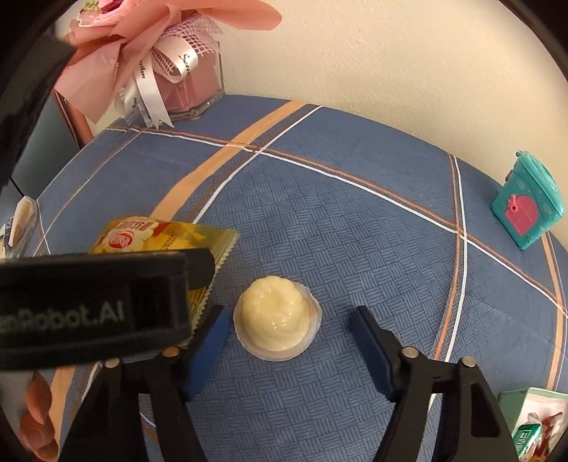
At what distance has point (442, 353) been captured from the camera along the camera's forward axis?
0.326 ft

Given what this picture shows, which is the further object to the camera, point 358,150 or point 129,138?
point 129,138

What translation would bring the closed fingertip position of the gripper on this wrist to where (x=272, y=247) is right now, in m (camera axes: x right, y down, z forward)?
(-0.011, -0.038, 0.009)

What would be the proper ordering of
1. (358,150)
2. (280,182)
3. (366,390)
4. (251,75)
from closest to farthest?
(366,390) → (280,182) → (358,150) → (251,75)

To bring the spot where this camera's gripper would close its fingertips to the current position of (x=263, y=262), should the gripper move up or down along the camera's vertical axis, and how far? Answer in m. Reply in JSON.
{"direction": "up", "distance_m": 0.029}

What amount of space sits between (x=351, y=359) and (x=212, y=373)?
0.251 feet

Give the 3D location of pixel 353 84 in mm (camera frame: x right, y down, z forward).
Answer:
(96, -243, 241)

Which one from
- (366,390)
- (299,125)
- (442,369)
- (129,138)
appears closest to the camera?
(442,369)

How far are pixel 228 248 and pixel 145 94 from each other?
238mm

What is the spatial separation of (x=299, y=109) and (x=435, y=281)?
26.1 centimetres

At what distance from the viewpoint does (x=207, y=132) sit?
0.22 m

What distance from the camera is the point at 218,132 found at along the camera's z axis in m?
0.22

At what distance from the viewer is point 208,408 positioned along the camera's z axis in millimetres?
90

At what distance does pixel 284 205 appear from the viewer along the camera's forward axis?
156 mm

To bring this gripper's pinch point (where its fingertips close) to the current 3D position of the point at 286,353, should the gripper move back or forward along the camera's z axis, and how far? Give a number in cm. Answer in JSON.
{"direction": "back", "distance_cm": 2.4}

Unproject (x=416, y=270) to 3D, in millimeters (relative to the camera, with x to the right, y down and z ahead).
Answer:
(86, 14, 128)

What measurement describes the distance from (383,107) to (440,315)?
11.34 inches

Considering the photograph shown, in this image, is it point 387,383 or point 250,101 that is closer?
point 387,383

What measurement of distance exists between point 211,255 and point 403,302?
11.4 cm

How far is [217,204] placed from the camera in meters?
0.16

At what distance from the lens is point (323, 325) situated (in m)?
0.11

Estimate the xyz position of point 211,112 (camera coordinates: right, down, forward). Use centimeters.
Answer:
(-11.1, -20.0, 25.8)

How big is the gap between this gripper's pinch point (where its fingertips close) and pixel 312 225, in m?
0.06

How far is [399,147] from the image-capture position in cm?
20.4

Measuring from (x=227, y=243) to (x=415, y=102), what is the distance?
1.021ft

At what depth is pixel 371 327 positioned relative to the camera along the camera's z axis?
0.09 m

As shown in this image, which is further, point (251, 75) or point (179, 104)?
point (251, 75)
